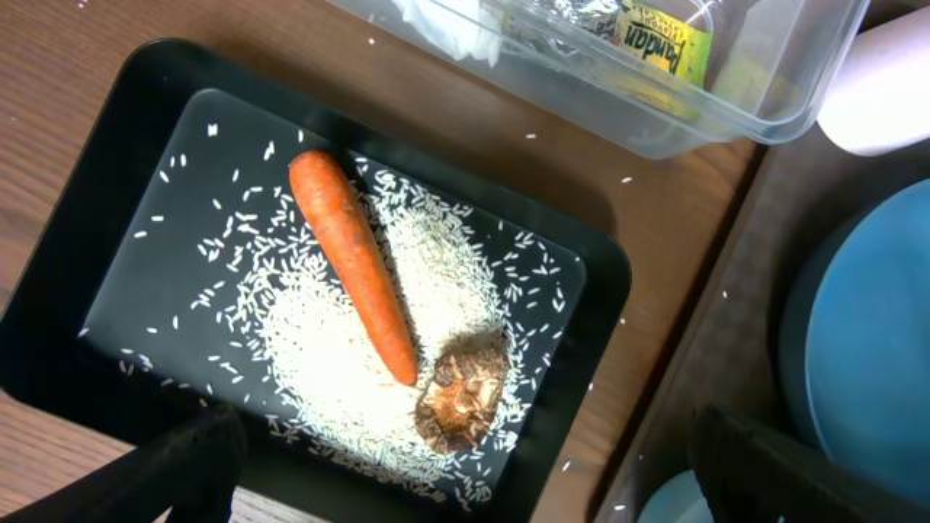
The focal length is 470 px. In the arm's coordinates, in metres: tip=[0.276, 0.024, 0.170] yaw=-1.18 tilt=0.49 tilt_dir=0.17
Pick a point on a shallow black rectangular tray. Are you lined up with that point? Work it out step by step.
Shallow black rectangular tray: pixel (53, 378)
Going straight down, the gripper lands at: (431, 327)
Error right in the picture ≈ -0.198 m
Error up in the picture ≈ -0.026 m
Picture right, in the arm's axes = (cos(yaw), sin(yaw)) = (cos(-1.18), sin(-1.18)) = (0.381, -0.925)
Picture up, in the arm's axes = (-sin(yaw), cos(yaw)) = (0.925, 0.381)
Move = error right × picture right + error up × picture up = -0.198 × (0.381, -0.925) + (-0.026) × (0.925, 0.381) = (-0.099, 0.173) m
Target = tip + move = (0.276, 0.024) + (-0.099, 0.173) = (0.177, 0.197) m
Distance to move = √((-0.099)² + 0.173²) = 0.199 m
Lined up (within 0.02 m)? 0.199 ≥ 0.02, so no
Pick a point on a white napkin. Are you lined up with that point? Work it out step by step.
White napkin: pixel (451, 28)
Going straight down, the gripper lands at: (431, 327)
Error right in the picture ≈ 0.007 m
Error up in the picture ≈ 0.153 m
Picture right, in the arm's axes = (cos(yaw), sin(yaw)) = (cos(-1.18), sin(-1.18)) = (0.381, -0.925)
Picture up, in the arm's axes = (-sin(yaw), cos(yaw)) = (0.925, 0.381)
Move = error right × picture right + error up × picture up = 0.007 × (0.381, -0.925) + 0.153 × (0.925, 0.381) = (0.144, 0.052) m
Target = tip + move = (0.276, 0.024) + (0.144, 0.052) = (0.420, 0.076) m
Distance to move = √(0.144² + 0.052²) = 0.153 m
Lined up (within 0.02 m)? 0.153 ≥ 0.02, so no
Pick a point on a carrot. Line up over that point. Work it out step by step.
Carrot: pixel (327, 204)
Going straight down, the gripper lands at: (431, 327)
Error right in the picture ≈ -0.055 m
Error up in the picture ≈ 0.066 m
Picture right, in the arm's axes = (cos(yaw), sin(yaw)) = (cos(-1.18), sin(-1.18)) = (0.381, -0.925)
Picture up, in the arm's axes = (-sin(yaw), cos(yaw)) = (0.925, 0.381)
Move = error right × picture right + error up × picture up = -0.055 × (0.381, -0.925) + 0.066 × (0.925, 0.381) = (0.040, 0.076) m
Target = tip + move = (0.276, 0.024) + (0.040, 0.076) = (0.316, 0.100) m
Distance to move = √(0.040² + 0.076²) = 0.086 m
Lined up before moving (within 0.02 m)? 0.086 ≥ 0.02, so no
